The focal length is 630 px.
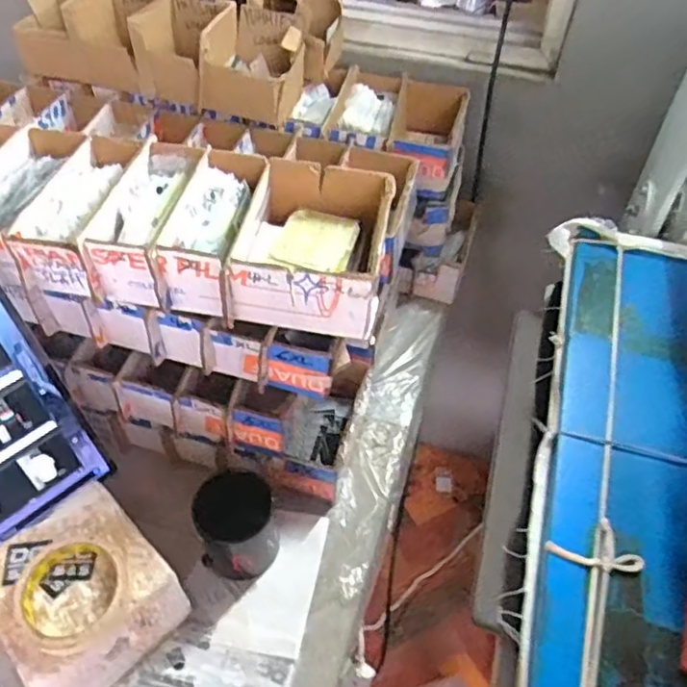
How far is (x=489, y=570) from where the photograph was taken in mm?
550

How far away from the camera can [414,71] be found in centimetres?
88.6

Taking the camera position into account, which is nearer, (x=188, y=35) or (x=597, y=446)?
(x=597, y=446)

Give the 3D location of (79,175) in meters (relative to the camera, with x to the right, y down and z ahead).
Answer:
(-0.264, -0.168, 0.627)

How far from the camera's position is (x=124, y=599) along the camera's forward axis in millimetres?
534

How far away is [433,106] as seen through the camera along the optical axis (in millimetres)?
877

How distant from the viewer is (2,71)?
1.23 meters

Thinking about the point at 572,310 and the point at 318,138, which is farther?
the point at 318,138

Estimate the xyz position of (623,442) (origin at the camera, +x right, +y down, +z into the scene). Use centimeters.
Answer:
(24.7, 8.7, 55.1)

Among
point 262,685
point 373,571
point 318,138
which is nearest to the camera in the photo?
point 262,685

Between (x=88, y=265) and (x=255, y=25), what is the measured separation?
46.5 cm

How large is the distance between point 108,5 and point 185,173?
1.318 feet

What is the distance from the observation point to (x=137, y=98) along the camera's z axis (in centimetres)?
85.6

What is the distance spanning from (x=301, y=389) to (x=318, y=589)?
217mm

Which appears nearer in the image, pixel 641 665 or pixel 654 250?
pixel 641 665

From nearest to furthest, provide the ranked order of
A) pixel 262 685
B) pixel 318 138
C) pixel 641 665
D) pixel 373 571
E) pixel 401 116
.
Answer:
pixel 641 665
pixel 262 685
pixel 373 571
pixel 318 138
pixel 401 116

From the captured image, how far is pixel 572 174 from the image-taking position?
1035 mm

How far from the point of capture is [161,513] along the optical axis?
754 mm

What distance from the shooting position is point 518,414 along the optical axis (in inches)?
26.02

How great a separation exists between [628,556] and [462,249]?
53.2 cm

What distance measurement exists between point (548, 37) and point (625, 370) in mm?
517

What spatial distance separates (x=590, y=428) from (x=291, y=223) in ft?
1.13

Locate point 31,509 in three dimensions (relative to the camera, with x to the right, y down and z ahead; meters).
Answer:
(-0.298, 0.159, 0.598)
